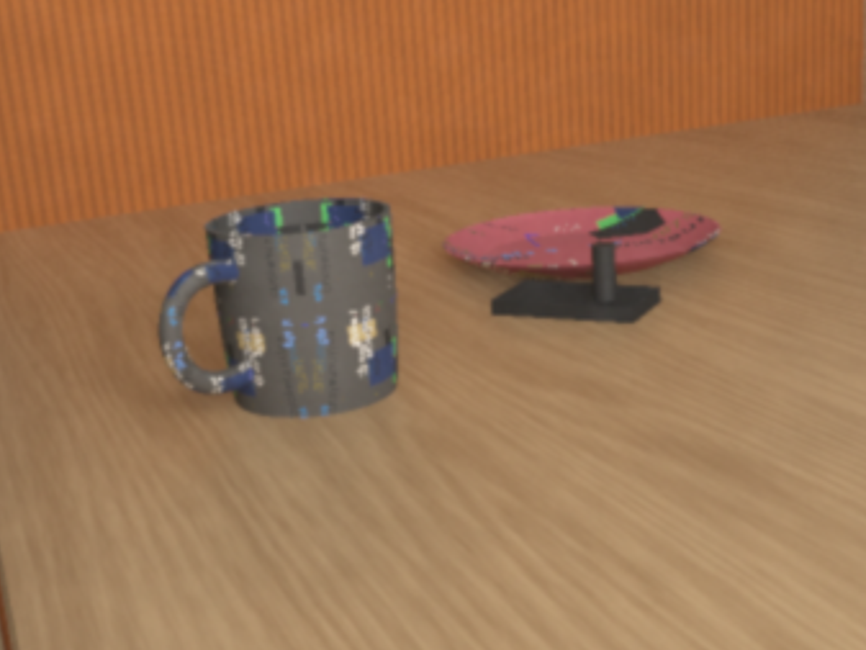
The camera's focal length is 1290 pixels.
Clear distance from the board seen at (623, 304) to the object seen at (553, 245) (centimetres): 1.1
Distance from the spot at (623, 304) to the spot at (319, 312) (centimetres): 18.4
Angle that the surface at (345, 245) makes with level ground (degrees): 90
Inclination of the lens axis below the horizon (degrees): 16
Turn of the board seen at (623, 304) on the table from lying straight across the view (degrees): 28
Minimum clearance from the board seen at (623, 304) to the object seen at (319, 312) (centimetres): 9.6
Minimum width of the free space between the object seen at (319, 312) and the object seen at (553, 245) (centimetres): 14.5
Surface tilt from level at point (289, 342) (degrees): 87
